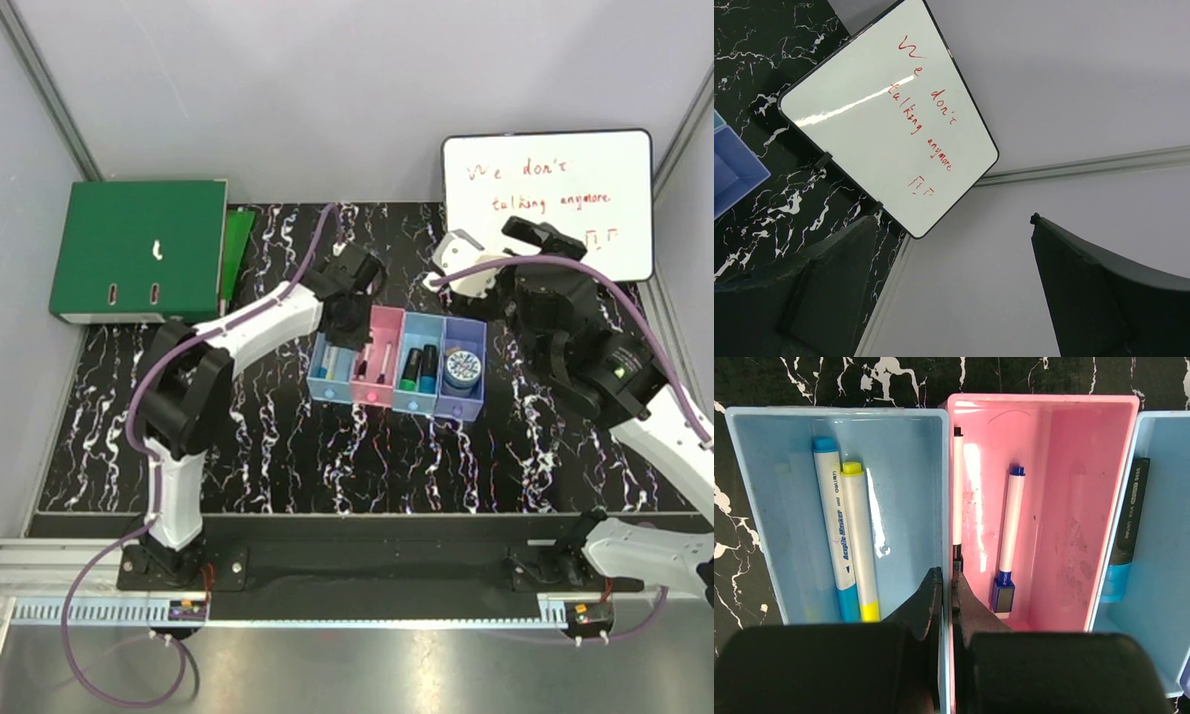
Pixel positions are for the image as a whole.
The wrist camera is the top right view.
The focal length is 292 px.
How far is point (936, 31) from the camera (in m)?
0.517
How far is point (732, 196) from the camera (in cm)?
35.8
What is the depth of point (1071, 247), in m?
0.097
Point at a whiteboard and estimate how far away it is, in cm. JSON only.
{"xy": [885, 111], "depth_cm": 52.2}
